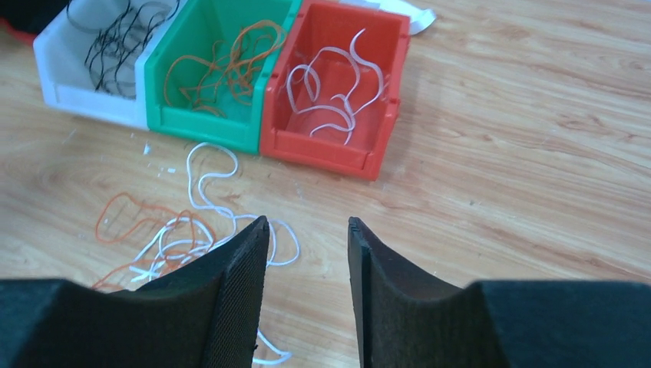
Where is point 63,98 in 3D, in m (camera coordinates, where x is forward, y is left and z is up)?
(0.348, 0.277, 0.089)

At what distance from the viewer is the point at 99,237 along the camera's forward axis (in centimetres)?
31.9

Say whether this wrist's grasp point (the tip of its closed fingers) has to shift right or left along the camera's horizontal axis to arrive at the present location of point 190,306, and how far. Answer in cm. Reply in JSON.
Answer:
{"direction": "left", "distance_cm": 1.7}

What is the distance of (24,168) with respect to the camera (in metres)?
0.35

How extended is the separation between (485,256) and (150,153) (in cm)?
36.5

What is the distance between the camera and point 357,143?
14.40 inches

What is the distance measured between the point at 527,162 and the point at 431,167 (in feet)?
0.36

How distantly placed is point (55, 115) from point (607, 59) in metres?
0.70

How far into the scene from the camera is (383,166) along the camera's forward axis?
35.9 cm

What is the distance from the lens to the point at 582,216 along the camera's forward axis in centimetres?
33.6

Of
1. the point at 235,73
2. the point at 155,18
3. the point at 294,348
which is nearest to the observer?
the point at 294,348

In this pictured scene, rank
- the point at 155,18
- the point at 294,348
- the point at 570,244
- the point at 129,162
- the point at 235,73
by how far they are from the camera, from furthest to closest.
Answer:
1. the point at 155,18
2. the point at 235,73
3. the point at 129,162
4. the point at 570,244
5. the point at 294,348

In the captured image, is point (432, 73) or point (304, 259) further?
point (432, 73)

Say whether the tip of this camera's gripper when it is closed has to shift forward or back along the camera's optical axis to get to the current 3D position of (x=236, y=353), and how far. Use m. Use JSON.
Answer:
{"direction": "back", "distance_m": 0.062}

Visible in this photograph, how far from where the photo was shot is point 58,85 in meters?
0.34

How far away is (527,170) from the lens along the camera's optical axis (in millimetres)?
359

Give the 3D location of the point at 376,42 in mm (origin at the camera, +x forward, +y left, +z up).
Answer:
(374, -62, 159)

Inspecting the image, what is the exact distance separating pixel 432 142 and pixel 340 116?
0.356 ft

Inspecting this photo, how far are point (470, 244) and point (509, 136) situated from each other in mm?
146

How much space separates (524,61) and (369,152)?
28.6 cm

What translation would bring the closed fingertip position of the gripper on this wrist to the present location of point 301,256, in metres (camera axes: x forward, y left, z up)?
(0.165, 0.014, -0.051)

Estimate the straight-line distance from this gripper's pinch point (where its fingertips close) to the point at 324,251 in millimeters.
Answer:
174

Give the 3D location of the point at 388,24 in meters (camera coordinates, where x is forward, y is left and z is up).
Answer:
(0.357, -0.071, 0.171)

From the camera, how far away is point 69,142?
366 millimetres

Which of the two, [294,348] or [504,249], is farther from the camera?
[504,249]

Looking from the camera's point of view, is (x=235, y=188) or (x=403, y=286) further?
(x=235, y=188)

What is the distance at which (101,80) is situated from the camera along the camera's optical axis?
0.40 meters
